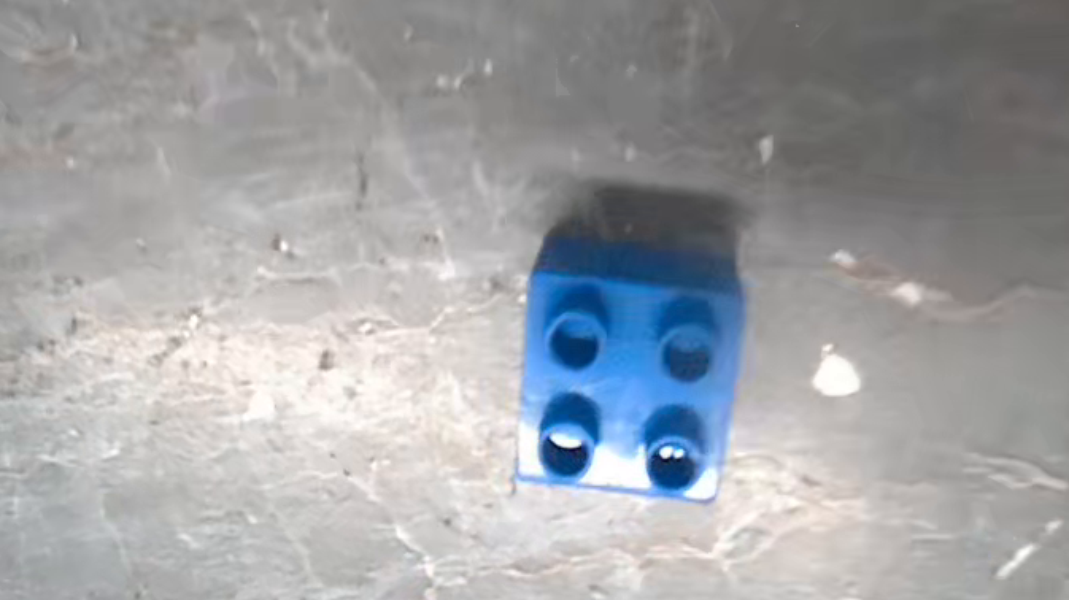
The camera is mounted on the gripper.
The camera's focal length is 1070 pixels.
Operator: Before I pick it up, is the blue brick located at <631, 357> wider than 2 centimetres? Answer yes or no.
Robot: yes
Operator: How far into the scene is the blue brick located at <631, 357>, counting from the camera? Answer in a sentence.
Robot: From the lens, the blue brick located at <631, 357> is about 15.6 centimetres away.
